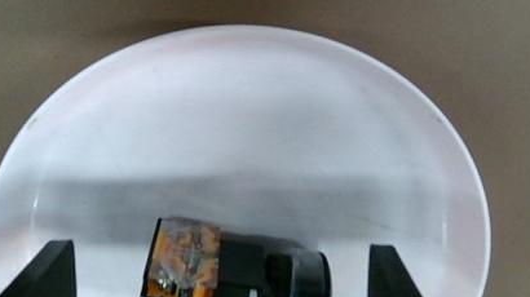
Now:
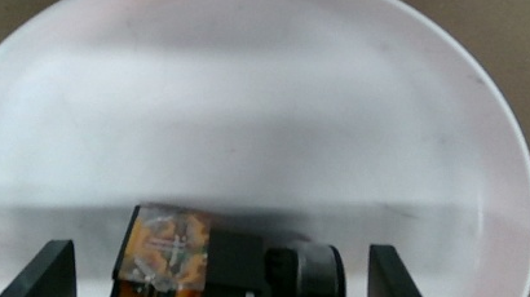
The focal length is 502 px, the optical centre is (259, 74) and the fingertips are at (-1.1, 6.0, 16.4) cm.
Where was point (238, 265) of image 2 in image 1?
[243, 267]
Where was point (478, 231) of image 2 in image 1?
[443, 240]
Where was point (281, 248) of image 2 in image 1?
[278, 254]
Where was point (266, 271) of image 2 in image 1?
[266, 273]
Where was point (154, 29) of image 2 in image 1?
[176, 74]
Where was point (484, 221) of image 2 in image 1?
[447, 232]
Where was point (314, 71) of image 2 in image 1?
[306, 110]
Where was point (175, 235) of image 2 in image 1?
[191, 243]
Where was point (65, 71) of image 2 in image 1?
[102, 108]
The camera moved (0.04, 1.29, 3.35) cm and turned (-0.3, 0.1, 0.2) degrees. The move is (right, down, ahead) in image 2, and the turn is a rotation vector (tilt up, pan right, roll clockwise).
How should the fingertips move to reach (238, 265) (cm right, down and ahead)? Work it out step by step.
In image 1: (243, 267)
Lens distortion: small
With the camera's turn undone = (243, 267) rotated by (0.3, -0.1, -0.2) degrees = (243, 264)
Disparity in x = 243 − 238 = 5 px, too small to triangulate
Depth by eye ≈ 14.5 cm
Right of the camera = (x − centre x) × depth ÷ focal length = (238 − 259) × 14.5 ÷ 502 = -0.6 cm
Down from the camera = (y − centre y) × depth ÷ focal length = (265 − 74) × 14.5 ÷ 502 = 5.5 cm
From the fingertips = (right, down, depth) − fingertips = (-0.6, 5.5, 14.5) − (-1.1, 6.0, 16.4) = (0.5, -0.5, -1.9) cm
Between the fingers? yes
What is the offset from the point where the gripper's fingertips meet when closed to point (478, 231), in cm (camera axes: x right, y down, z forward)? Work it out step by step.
In image 1: (443, 240)
Lens distortion: small
With the camera's turn undone = (443, 240) rotated by (0.3, -0.1, -0.2) degrees = (442, 236)
Disparity in x = 442 − 478 = -36 px
Pixels from centre = 442 − 259 = 183 px
Depth = (focal length × move right − pixels from centre × move ahead) ÷ disparity = (502 × 0.04 − 183 × 3.35) ÷ (-36) = (20.08 − 613.05) ÷ (-36) = -592.97 ÷ (-36) = 16.5 cm
Right of the camera = (x − centre x) × depth ÷ focal length = (478 − 259) × 16.5 ÷ 502 = 7.2 cm
Down from the camera = (y − centre y) × depth ÷ focal length = (231 − 74) × 16.5 ÷ 502 = 5.2 cm
From the fingertips = (right, down, depth) − fingertips = (7.2, 5.2, 16.5) − (-1.1, 6.0, 16.4) = (8.3, -0.8, 0.1) cm
Between the fingers? no
